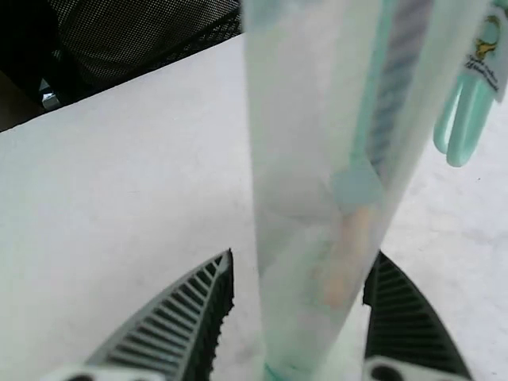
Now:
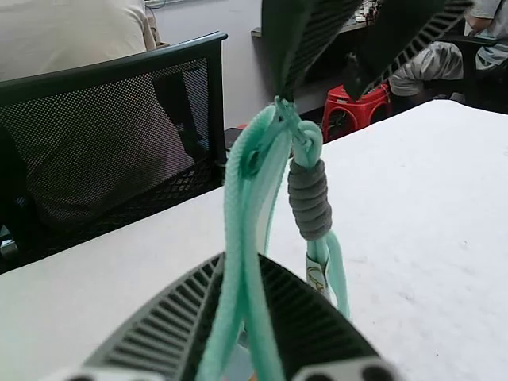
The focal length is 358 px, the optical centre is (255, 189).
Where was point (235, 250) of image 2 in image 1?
moved
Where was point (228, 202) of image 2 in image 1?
moved
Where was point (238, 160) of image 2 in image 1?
moved
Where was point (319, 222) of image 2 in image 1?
moved
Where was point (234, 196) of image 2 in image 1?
moved
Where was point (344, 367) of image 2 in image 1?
on the gripper
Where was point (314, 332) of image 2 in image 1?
on the gripper
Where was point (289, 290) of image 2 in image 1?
on the gripper
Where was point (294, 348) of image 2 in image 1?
on the gripper
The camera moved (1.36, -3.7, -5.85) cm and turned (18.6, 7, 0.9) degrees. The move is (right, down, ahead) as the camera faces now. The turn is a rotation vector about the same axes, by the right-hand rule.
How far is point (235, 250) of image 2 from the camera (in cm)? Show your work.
In image 1: it moved, so can't triangulate
Depth ≈ 11.7 cm
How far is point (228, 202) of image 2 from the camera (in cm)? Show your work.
In image 1: it moved, so can't triangulate
Depth ≈ 12.6 cm
